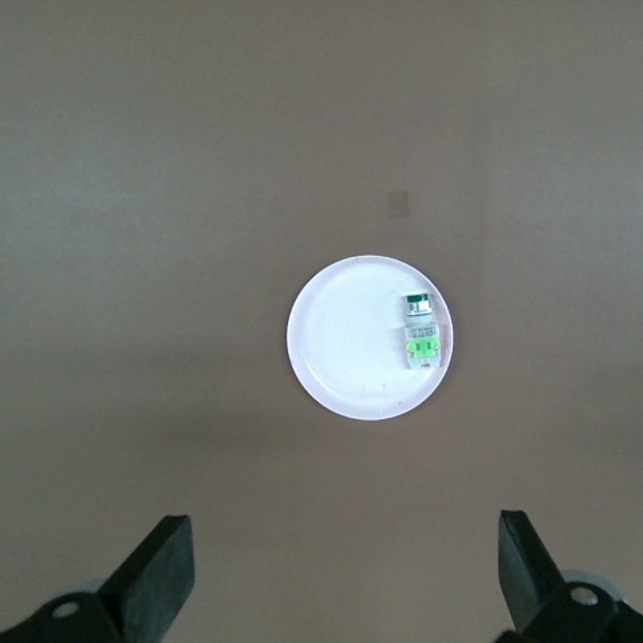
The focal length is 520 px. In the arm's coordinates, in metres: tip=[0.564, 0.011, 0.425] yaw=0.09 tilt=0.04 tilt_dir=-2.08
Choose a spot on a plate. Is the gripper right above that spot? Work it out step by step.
Plate: pixel (346, 320)
Going straight down, the gripper lands at: (381, 336)
Error right in the image ≈ -0.039 m
Error up in the image ≈ 0.020 m
Image right, in the arm's axes = (cos(yaw), sin(yaw)) = (cos(0.09), sin(0.09)) = (0.996, 0.090)
Image up, in the arm's axes = (-sin(yaw), cos(yaw)) = (-0.090, 0.996)
Move = error right * image right + error up * image up = -0.039 * (0.996, 0.090) + 0.020 * (-0.090, 0.996) = (-0.041, 0.016) m
New position = tip + move = (0.564, 0.011) + (-0.041, 0.016) = (0.523, 0.027) m
Distance to move = sqrt((-0.041)^2 + 0.016^2) = 0.044 m
Lined up (within 0.02 m)? 0.044 >= 0.02, so no
